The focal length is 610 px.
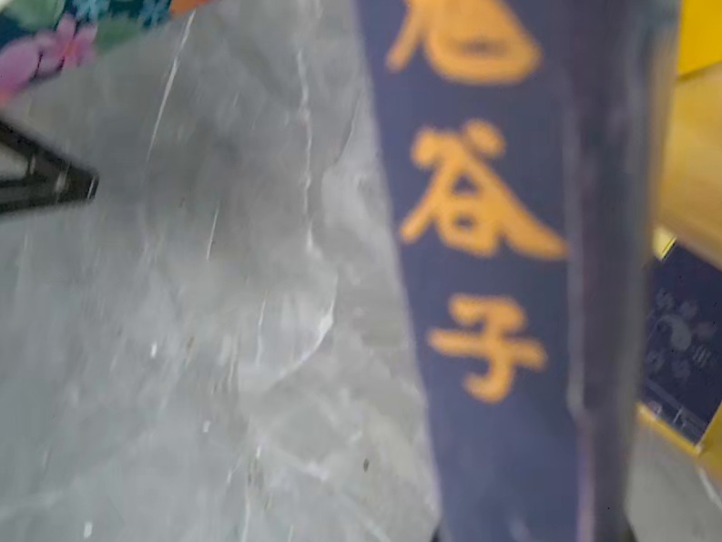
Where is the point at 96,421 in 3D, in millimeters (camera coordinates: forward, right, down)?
(486, -162, 85)

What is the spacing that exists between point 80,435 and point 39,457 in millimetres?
23

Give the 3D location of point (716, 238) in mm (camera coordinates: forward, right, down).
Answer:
(252, 159, -11)

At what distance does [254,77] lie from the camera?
2.156ft

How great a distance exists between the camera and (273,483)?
446mm

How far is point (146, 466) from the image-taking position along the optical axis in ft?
1.526

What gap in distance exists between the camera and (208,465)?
458mm

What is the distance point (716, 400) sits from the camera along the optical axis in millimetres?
353

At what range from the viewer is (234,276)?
53.2 cm

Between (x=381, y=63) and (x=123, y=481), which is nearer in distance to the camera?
(x=381, y=63)

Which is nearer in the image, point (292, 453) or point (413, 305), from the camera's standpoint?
point (413, 305)

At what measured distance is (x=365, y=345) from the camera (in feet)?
1.592

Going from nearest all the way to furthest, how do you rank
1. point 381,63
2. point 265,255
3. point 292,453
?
point 381,63
point 292,453
point 265,255

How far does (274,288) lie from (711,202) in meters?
0.346

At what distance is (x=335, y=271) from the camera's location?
1.716 ft

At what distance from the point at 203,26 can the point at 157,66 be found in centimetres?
7.1

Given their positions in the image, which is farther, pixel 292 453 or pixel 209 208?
pixel 209 208

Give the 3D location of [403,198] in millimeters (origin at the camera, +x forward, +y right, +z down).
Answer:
(50, 4, -6)

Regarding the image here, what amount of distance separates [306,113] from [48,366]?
0.275 meters

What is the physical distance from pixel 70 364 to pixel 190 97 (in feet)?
0.848

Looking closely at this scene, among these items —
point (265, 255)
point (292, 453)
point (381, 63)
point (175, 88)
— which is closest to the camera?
point (381, 63)

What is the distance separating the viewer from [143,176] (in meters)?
0.599

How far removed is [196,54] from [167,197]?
0.607 feet
